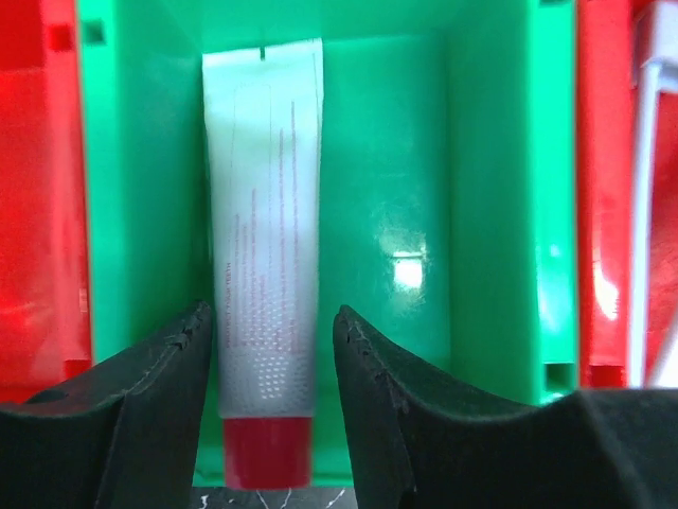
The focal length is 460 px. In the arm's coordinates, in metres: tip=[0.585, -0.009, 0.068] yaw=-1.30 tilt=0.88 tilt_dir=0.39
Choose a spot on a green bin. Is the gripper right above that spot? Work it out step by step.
Green bin: at (449, 248)
Where the gripper would land: (270, 313)
Gap right in the picture ≈ 0.064 m
Gap up in the picture ≈ 0.022 m
Picture right, in the arm's axes = (cos(yaw), sin(yaw)) = (cos(-1.30), sin(-1.30)) = (0.267, -0.964)
Picture up, in the arm's axes = (-sin(yaw), cos(yaw)) = (0.964, 0.267)
Move = gap right × picture right + gap up × picture up = 0.064 × (0.267, -0.964) + 0.022 × (0.964, 0.267) = (0.038, -0.056) m
Target = tip + move = (0.585, -0.009) + (0.038, -0.056) = (0.623, -0.065) m
Distance to move = √(0.038² + (-0.056)²) = 0.068 m
Lined up (within 0.02 m)? 0.068 ≥ 0.02, so no
